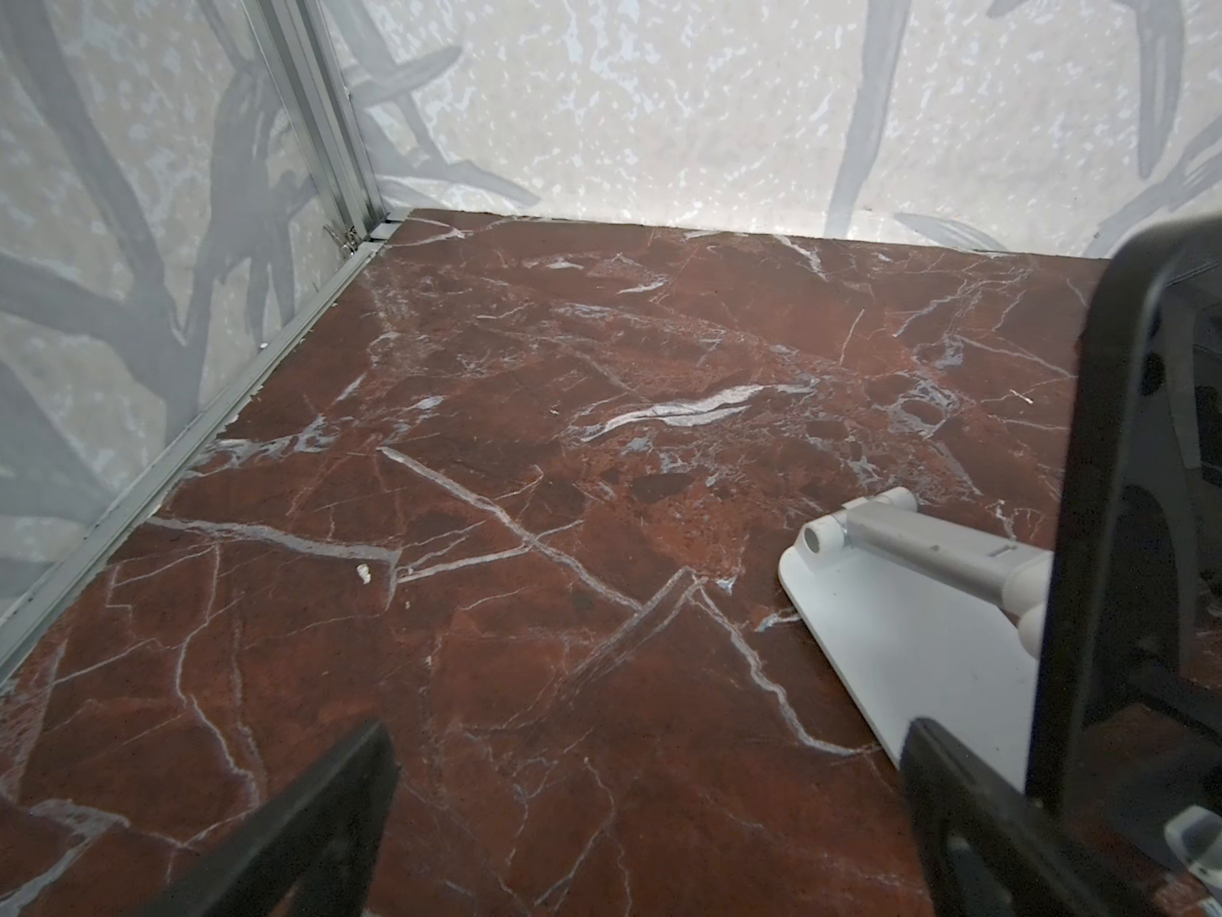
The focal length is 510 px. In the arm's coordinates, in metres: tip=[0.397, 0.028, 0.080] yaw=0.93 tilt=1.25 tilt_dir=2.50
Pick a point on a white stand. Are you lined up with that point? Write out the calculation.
White stand: pixel (898, 657)
Where the gripper would land if lowered straight down: (642, 842)
Error right in the image ≈ 0.086 m
Error up in the image ≈ 0.045 m
Image right, in the arm's axes = (cos(yaw), sin(yaw)) = (cos(0.93), sin(0.93)) = (0.598, 0.802)
Image up, in the arm's axes = (-sin(yaw), cos(yaw)) = (-0.802, 0.598)
Move = error right × image right + error up × image up = 0.086 × (0.598, 0.802) + 0.045 × (-0.802, 0.598) = (0.015, 0.096) m
New position = tip + move = (0.397, 0.028) + (0.015, 0.096) = (0.412, 0.124) m
Length of the move = √(0.015² + 0.096²) = 0.097 m
Lined up (within 0.02 m)? 0.097 ≥ 0.02, so no
